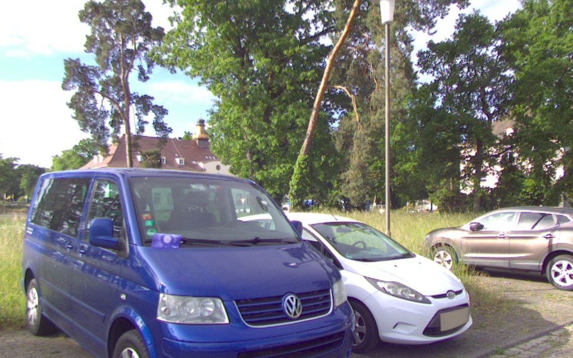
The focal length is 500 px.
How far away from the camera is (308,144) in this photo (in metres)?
34.6

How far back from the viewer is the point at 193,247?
3761 mm

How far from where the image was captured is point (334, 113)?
38871 millimetres

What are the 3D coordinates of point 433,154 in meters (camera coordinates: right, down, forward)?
(12.19, -1.94, 41.55)

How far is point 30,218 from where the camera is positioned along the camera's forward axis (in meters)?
6.34

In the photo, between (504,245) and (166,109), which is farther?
(166,109)

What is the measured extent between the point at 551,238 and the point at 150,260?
350 inches

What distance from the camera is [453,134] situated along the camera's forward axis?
43081 millimetres

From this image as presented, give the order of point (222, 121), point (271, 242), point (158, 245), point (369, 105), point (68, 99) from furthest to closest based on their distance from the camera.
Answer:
point (68, 99), point (222, 121), point (369, 105), point (271, 242), point (158, 245)

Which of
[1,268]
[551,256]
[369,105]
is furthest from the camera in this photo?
[369,105]

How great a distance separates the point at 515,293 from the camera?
913 centimetres

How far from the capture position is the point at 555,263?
9895 millimetres

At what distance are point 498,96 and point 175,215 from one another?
43202mm

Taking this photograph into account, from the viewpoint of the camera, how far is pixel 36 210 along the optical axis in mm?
6258

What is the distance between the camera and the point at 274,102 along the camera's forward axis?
3605 centimetres

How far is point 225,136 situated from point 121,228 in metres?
32.9

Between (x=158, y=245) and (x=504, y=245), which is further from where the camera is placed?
(x=504, y=245)

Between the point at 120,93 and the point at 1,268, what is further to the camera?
the point at 120,93

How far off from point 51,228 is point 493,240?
29.1ft

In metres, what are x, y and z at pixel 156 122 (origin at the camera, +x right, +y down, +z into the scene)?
(-12.72, -5.34, 48.75)

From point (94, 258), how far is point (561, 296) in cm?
820

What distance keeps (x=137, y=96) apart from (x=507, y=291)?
44805 mm

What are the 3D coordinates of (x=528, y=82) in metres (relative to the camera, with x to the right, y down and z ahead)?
(18.39, -7.04, 38.23)
